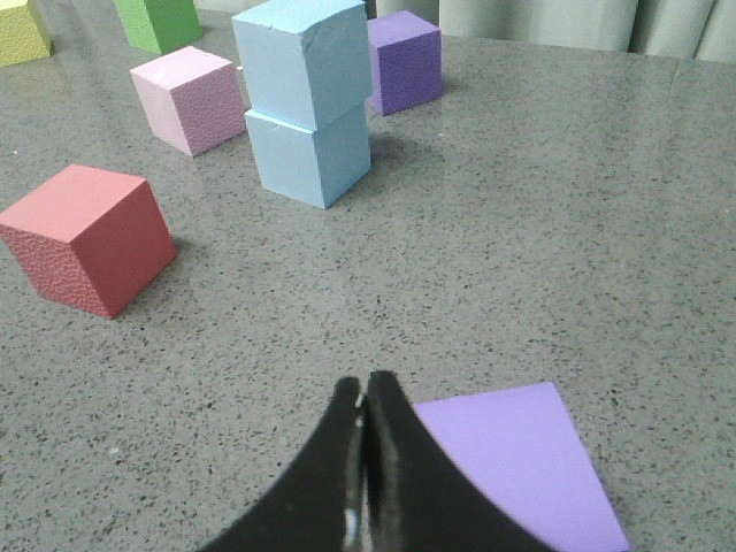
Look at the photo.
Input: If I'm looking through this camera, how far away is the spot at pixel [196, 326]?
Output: about 12.9 inches
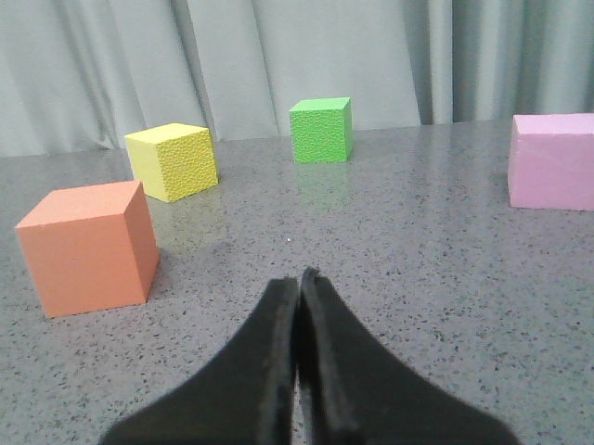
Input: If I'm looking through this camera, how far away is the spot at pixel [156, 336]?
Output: about 10.0 inches
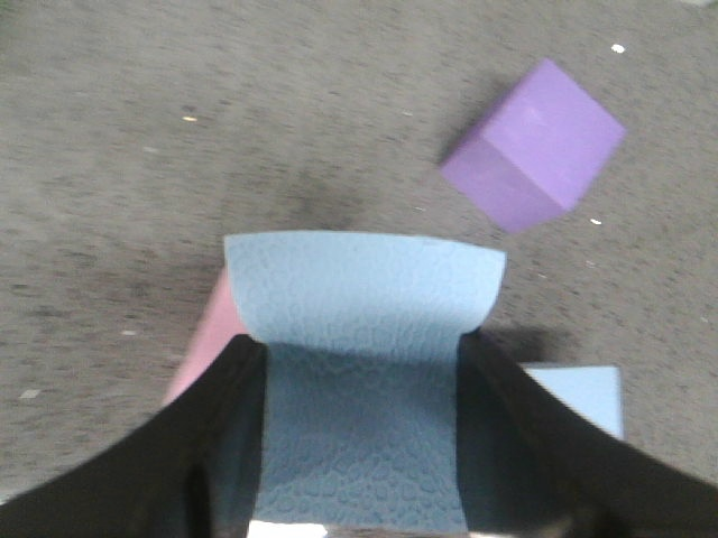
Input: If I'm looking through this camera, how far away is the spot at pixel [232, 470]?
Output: about 3.5 inches
